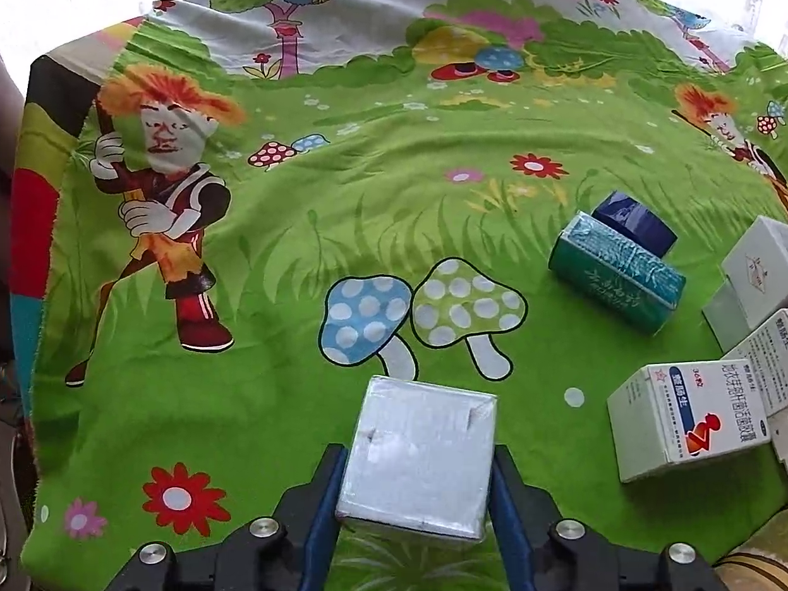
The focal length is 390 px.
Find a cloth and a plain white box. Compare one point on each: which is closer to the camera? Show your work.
Cloth: pixel (469, 101), depth ≈ 29.8 cm
Plain white box: pixel (419, 461), depth ≈ 10.4 cm
Compare the depths: 10.4 < 29.8
Answer: plain white box
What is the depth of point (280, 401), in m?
0.158
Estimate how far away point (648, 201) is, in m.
0.232
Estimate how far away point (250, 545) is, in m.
0.070
